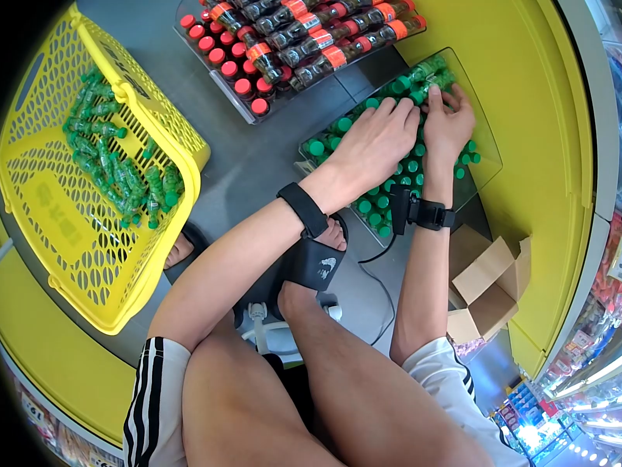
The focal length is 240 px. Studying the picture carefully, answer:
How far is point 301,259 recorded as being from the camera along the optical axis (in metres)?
0.468

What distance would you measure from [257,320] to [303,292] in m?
0.154

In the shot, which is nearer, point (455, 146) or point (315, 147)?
point (455, 146)

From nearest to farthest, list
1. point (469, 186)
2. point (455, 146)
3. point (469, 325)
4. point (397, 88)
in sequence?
point (455, 146) → point (397, 88) → point (469, 186) → point (469, 325)

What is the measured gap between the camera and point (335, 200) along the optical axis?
0.838 ft

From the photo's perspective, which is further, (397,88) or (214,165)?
(214,165)

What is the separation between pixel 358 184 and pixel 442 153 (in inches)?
4.64

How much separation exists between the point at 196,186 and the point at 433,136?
0.896 ft

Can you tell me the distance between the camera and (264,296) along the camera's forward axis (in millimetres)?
555

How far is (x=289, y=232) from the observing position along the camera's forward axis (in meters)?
0.244

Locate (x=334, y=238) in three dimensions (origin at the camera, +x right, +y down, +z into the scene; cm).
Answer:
(4.6, 0.9, 47.3)

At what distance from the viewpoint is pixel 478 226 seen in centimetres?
57.2

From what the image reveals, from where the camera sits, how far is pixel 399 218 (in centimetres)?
32.2

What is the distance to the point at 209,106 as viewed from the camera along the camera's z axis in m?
0.364

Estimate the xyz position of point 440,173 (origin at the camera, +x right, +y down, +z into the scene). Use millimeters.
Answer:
(157, -76, 258)

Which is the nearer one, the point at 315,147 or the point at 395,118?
the point at 395,118

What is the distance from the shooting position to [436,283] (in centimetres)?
28.1

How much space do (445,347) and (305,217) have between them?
256 mm

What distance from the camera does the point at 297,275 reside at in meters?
0.465

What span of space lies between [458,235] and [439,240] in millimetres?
365

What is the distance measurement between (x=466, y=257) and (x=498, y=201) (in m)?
0.193

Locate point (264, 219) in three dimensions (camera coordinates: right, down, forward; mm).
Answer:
(-48, -14, 239)

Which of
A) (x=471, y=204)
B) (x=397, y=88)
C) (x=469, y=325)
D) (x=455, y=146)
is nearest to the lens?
(x=455, y=146)
